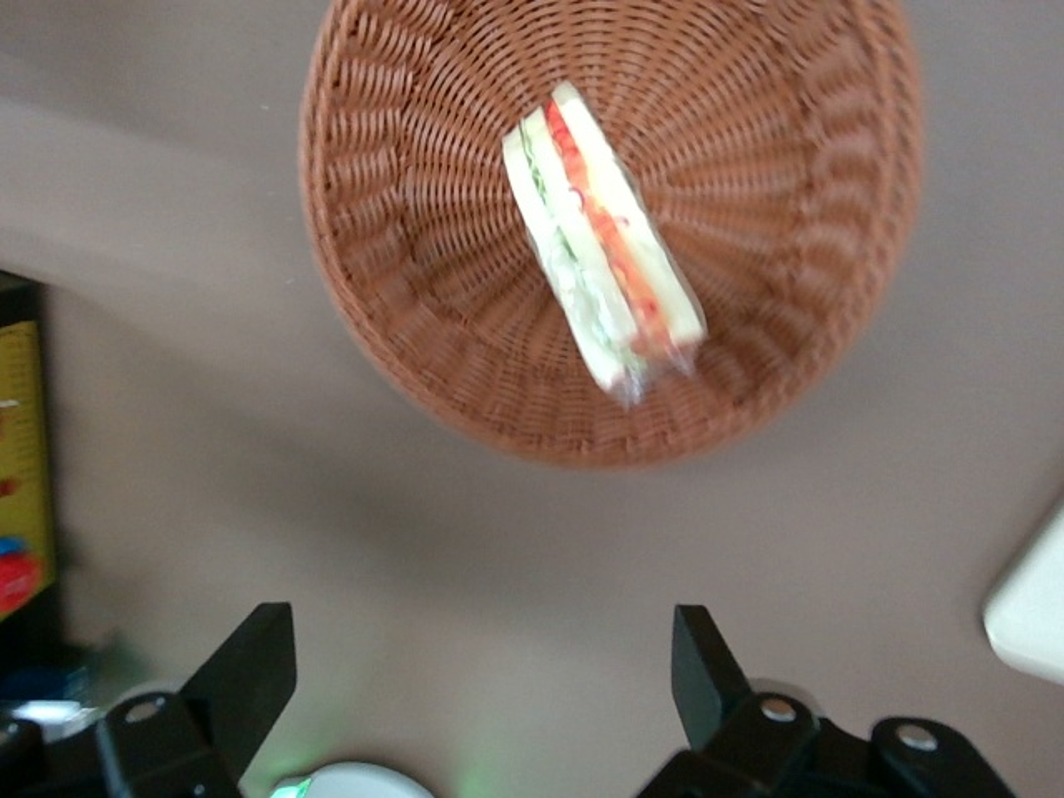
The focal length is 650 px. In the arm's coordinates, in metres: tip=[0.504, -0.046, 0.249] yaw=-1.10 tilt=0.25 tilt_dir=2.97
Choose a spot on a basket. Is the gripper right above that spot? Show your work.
Basket: pixel (433, 334)
Where the gripper would land: (574, 355)
Error right in the picture ≈ -0.082 m
Error up in the picture ≈ 0.013 m
Picture right, in the arm's axes = (cos(yaw), sin(yaw)) = (cos(-1.10), sin(-1.10)) = (0.454, -0.891)
Picture up, in the arm's axes = (-sin(yaw), cos(yaw)) = (0.891, 0.454)
Move = error right × picture right + error up × picture up = -0.082 × (0.454, -0.891) + 0.013 × (0.891, 0.454) = (-0.026, 0.079) m
Goal = tip + move = (0.504, -0.046) + (-0.026, 0.079) = (0.478, 0.033) m
Distance to move = √((-0.026)² + 0.079²) = 0.083 m
Lined up (within 0.02 m)? 0.083 ≥ 0.02, so no
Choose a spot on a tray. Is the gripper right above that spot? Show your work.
Tray: pixel (1034, 607)
Where the gripper would land: (574, 355)
Error right in the picture ≈ 0.294 m
Error up in the picture ≈ -0.160 m
Picture right, in the arm's axes = (cos(yaw), sin(yaw)) = (cos(-1.10), sin(-1.10)) = (0.454, -0.891)
Picture up, in the arm's axes = (-sin(yaw), cos(yaw)) = (0.891, 0.454)
Move = error right × picture right + error up × picture up = 0.294 × (0.454, -0.891) + (-0.160) × (0.891, 0.454) = (-0.009, -0.335) m
Goal = tip + move = (0.504, -0.046) + (-0.009, -0.335) = (0.495, -0.381) m
Distance to move = √((-0.009)² + (-0.335)²) = 0.335 m
Lined up (within 0.02 m)? 0.335 ≥ 0.02, so no
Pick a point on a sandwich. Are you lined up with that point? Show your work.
Sandwich: pixel (604, 250)
Where the gripper would land: (574, 355)
Error right in the picture ≈ 0.019 m
Error up in the picture ≈ 0.071 m
Picture right, in the arm's axes = (cos(yaw), sin(yaw)) = (cos(-1.10), sin(-1.10)) = (0.454, -0.891)
Picture up, in the arm's axes = (-sin(yaw), cos(yaw)) = (0.891, 0.454)
Move = error right × picture right + error up × picture up = 0.019 × (0.454, -0.891) + 0.071 × (0.891, 0.454) = (0.072, 0.015) m
Goal = tip + move = (0.504, -0.046) + (0.072, 0.015) = (0.576, -0.031) m
Distance to move = √(0.072² + 0.015²) = 0.074 m
Lined up (within 0.02 m)? 0.074 ≥ 0.02, so no
